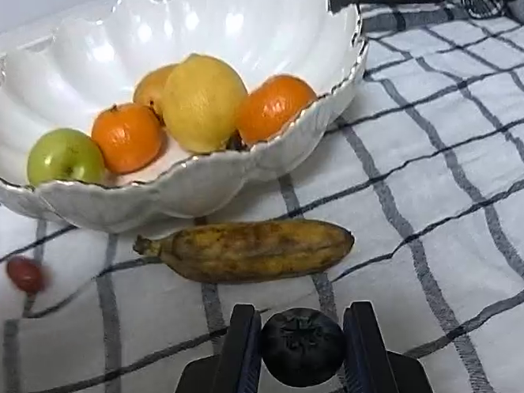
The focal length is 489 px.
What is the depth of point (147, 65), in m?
0.40
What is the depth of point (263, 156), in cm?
22.8
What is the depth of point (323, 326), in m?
0.12
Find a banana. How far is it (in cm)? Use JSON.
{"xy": [249, 250], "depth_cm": 22.5}
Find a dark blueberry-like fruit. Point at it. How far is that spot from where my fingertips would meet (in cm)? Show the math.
Where the fingertips would meet: pixel (304, 324), depth ~ 12.9 cm
Dark blueberry-like fruit: pixel (302, 347), depth ~ 11.3 cm
Ahead = object depth - fingertip depth = 11.3 - 12.9 = -1.6 cm
Right of the fingertips ~ -0.1 cm
Down from the fingertips ~ 0.1 cm
Total distance = sqrt(ahead**2 + right**2 + down**2) = sqrt((-1.6)**2 + (-0.1)**2 + 0.1**2) = 1.6 cm
